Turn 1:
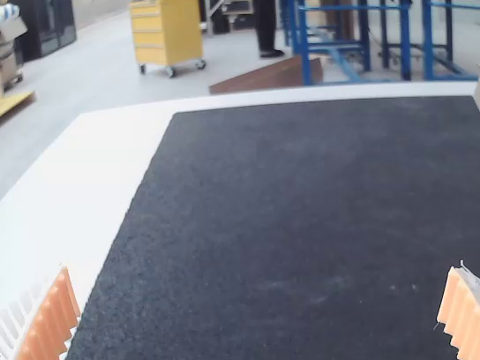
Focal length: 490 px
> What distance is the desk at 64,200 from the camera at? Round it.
about 27 inches
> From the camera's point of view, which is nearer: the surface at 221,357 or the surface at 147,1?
the surface at 221,357
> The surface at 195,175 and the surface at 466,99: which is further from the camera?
the surface at 466,99
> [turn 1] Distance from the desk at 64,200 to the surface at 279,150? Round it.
about 13 inches
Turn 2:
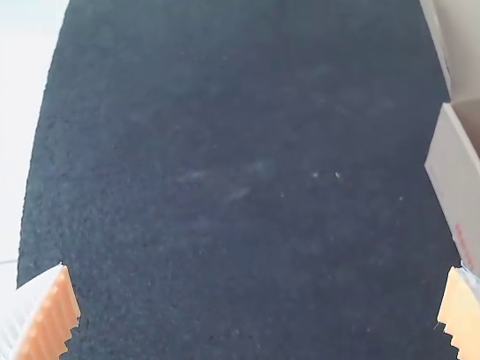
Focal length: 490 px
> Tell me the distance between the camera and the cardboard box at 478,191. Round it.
about 13 inches
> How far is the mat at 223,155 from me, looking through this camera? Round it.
about 18 inches
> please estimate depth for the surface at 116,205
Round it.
about 17 inches
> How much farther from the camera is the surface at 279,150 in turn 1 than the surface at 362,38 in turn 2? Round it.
8 inches
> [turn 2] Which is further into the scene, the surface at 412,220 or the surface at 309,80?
the surface at 309,80
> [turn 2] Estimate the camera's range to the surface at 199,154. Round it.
about 18 inches
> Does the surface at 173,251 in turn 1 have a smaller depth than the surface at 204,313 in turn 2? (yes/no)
no
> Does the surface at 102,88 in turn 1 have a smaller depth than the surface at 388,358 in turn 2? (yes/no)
no
